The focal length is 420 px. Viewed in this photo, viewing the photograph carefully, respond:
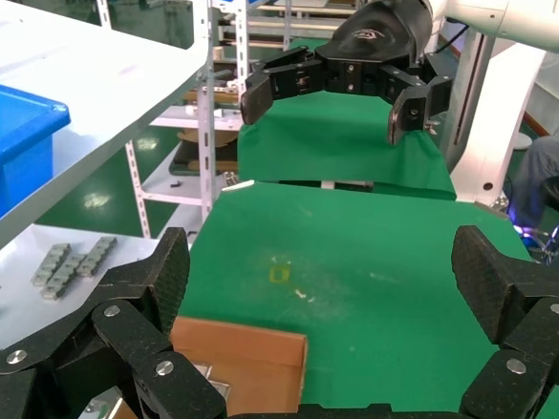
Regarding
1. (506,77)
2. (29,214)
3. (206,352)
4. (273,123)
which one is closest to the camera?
(29,214)

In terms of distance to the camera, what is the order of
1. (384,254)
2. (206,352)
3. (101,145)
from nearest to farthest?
(101,145) < (206,352) < (384,254)

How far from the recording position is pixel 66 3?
16.714ft

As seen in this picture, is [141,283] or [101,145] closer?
[141,283]

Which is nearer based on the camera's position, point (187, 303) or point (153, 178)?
point (187, 303)

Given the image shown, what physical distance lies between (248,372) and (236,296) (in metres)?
0.136

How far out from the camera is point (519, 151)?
3047mm

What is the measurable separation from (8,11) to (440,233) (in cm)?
87.0

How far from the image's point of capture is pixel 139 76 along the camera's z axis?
632 millimetres

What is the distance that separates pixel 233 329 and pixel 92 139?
0.889ft

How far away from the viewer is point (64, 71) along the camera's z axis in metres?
0.599

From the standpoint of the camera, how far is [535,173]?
1.907 m

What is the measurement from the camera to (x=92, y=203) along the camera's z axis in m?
2.274

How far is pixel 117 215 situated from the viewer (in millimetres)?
2192

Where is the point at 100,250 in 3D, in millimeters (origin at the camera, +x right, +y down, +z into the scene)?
(-369, 85, 866)

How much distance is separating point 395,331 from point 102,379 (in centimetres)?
53.3

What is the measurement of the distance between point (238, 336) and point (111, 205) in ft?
6.426

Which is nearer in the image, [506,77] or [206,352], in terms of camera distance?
[206,352]

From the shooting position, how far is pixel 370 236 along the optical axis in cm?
76.7

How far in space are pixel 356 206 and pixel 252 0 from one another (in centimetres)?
105.8

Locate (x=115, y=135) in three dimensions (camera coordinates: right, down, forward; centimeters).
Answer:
(-17.4, -7.9, 44.5)

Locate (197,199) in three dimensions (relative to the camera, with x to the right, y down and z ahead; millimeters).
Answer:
(-331, -42, 1688)

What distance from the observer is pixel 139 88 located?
0.592 meters
